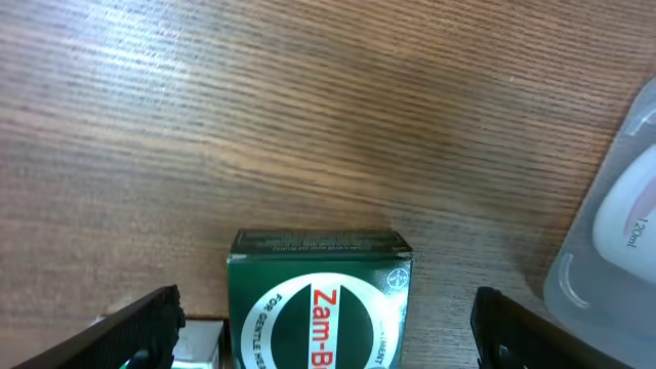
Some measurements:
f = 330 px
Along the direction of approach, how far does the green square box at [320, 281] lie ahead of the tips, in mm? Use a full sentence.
The axial distance from the jaws to the green square box at [320, 281] is 14 millimetres.
